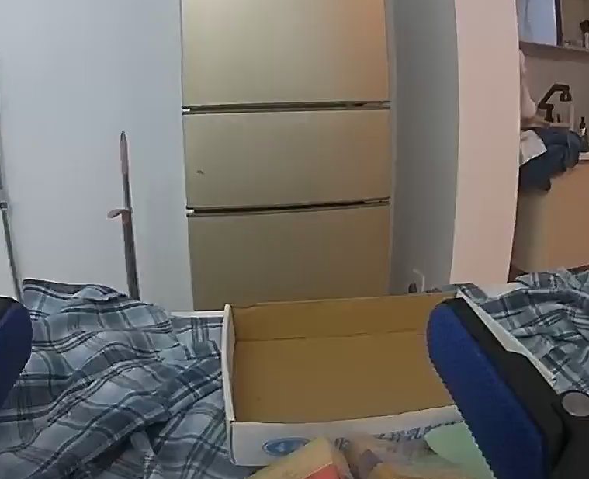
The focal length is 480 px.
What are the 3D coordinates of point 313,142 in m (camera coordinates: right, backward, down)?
(0.047, -1.157, -0.236)

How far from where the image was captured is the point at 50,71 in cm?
141.9

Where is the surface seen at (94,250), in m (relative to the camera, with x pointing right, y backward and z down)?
(-0.717, -1.621, 0.054)

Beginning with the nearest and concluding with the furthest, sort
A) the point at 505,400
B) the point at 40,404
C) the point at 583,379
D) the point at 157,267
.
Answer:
the point at 505,400, the point at 40,404, the point at 583,379, the point at 157,267

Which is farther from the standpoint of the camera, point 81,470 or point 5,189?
point 5,189

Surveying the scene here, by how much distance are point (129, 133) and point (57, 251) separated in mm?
517

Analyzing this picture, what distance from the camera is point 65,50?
141.0 cm

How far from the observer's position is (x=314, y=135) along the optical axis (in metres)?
1.15

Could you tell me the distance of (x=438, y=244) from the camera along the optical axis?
4.910 feet

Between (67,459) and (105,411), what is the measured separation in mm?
55

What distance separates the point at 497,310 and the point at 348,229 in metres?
0.74

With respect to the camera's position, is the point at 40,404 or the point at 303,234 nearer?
the point at 40,404

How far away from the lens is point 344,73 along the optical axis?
112.8 cm

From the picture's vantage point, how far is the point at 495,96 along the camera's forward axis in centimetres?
131.3

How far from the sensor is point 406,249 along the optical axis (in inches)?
68.66

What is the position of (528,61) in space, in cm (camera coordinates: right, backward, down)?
(101.4, -174.7, -69.8)

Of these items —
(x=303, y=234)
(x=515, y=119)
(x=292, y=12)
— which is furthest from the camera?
(x=515, y=119)

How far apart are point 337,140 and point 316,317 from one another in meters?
0.78

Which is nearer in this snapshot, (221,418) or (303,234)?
(221,418)

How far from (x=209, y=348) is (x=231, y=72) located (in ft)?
2.63

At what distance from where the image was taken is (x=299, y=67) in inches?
43.37

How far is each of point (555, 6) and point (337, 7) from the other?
133.1 centimetres

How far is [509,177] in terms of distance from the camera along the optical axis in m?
1.39
